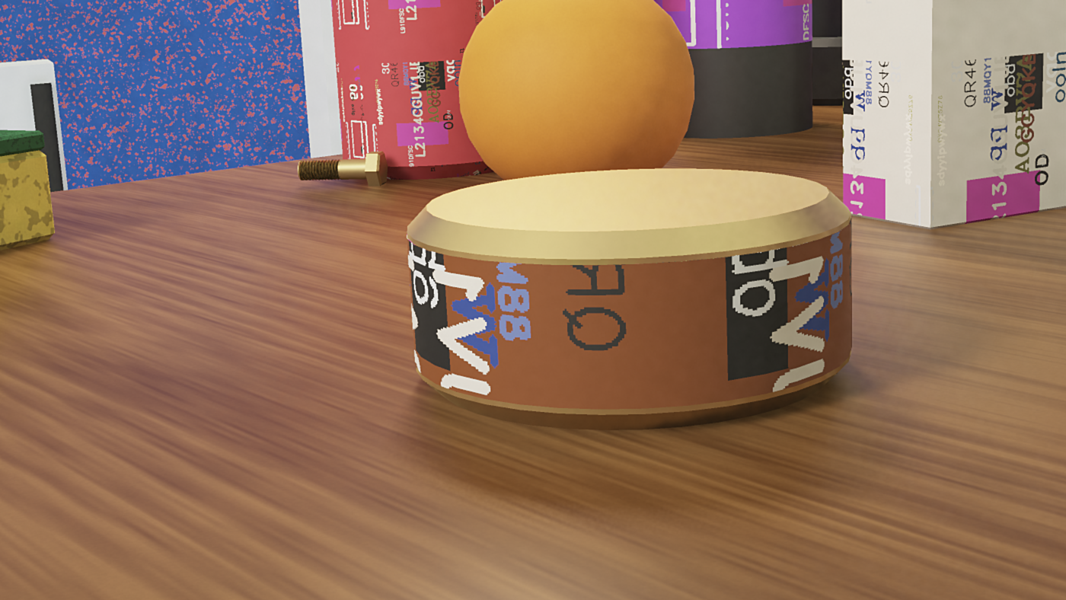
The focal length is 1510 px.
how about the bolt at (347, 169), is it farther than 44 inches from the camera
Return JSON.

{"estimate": false}

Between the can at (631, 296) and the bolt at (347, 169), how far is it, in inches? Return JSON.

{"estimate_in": 13.5}

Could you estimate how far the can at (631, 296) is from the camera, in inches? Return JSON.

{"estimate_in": 10.0}

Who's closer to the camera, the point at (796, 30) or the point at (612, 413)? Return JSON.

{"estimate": "point at (612, 413)"}

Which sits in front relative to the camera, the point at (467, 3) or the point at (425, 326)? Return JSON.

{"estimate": "point at (425, 326)"}

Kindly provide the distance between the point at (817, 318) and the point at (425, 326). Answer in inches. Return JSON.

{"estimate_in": 2.8}

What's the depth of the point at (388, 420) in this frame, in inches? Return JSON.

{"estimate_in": 10.8}

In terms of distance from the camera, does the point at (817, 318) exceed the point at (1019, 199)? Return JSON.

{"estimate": false}

